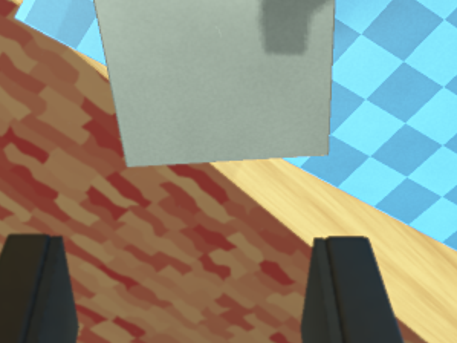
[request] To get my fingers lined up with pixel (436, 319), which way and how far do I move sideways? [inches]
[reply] Right by 3.7 inches.
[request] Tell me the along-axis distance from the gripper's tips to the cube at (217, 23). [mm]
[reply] 54 millimeters.
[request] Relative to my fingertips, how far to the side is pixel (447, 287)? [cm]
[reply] Right by 9.3 centimeters.
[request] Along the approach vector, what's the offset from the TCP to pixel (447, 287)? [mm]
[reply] 103 millimeters.
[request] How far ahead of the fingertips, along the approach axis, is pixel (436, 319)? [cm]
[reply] 10.3 centimeters.
